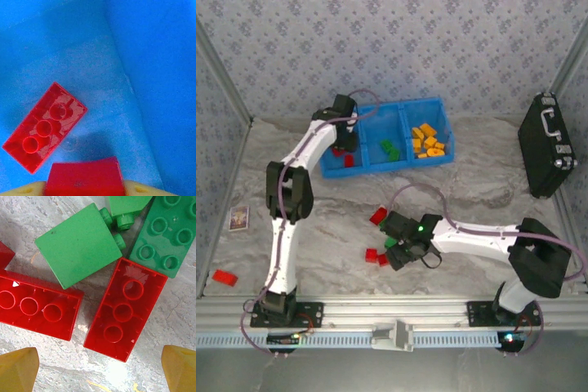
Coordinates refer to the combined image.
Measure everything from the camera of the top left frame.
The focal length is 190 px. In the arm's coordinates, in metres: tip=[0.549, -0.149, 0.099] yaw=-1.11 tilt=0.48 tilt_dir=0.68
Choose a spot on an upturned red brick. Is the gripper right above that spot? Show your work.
Upturned red brick: at (45, 128)
Where the gripper would land: (82, 191)
Gap right in the image ≈ -0.031 m
Gap up in the image ≈ 0.029 m
Image right, in the arm's axes = (cos(yaw), sin(yaw)) = (cos(-1.11), sin(-1.11)) = (0.445, -0.896)
Image up, in the arm's axes = (-sin(yaw), cos(yaw)) = (0.896, 0.445)
Move = gap right · image right + gap up · image up = -0.031 · (0.445, -0.896) + 0.029 · (0.896, 0.445) = (0.012, 0.041) m
New position = tip + move = (0.549, -0.149) + (0.012, 0.041) = (0.561, -0.108) m
Distance to move = √(0.012² + 0.041²) = 0.043 m
Lined up (within 0.02 m)? 0.043 ≥ 0.02, so no
